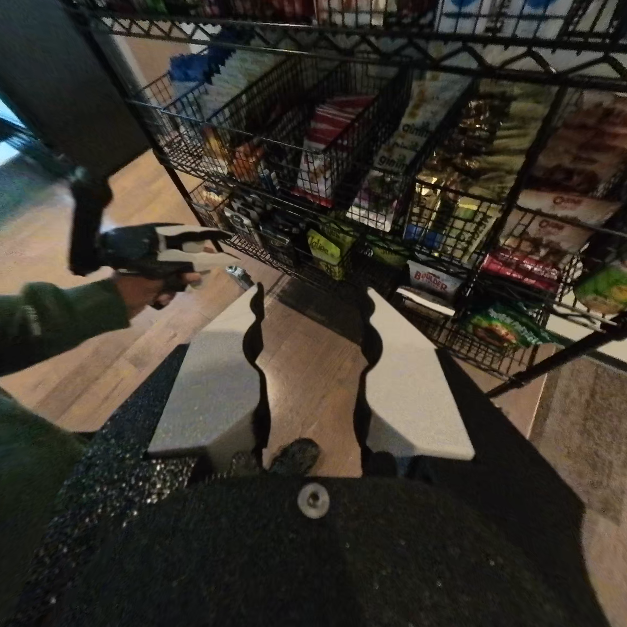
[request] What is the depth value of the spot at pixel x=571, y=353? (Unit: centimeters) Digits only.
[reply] 51.9
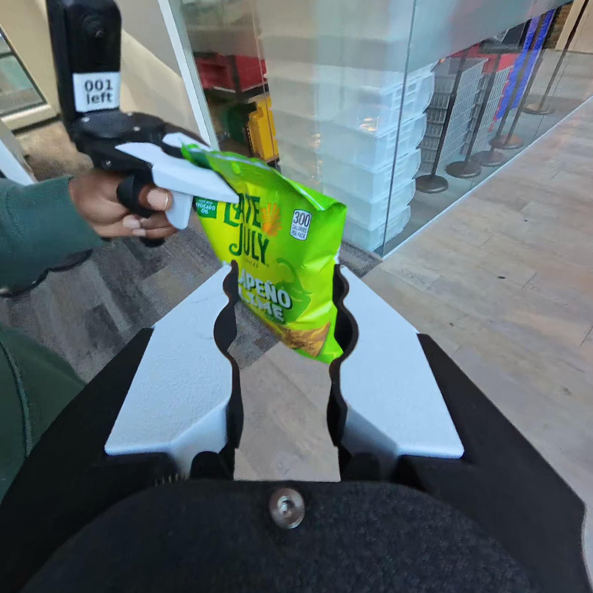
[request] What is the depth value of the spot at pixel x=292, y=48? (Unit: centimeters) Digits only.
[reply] 151.4
